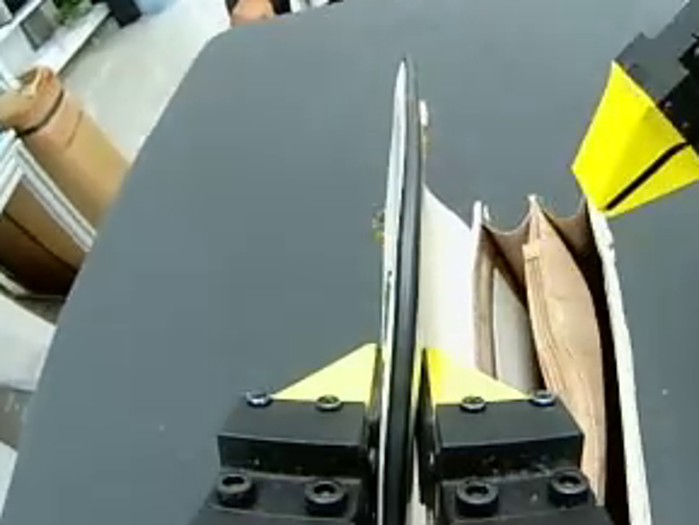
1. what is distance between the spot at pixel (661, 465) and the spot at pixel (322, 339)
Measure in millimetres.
252
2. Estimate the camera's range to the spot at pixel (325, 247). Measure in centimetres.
43.2
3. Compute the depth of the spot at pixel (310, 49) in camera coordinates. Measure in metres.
0.626
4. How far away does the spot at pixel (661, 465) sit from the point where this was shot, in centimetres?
25.5
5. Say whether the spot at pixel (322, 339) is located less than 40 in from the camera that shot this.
Yes
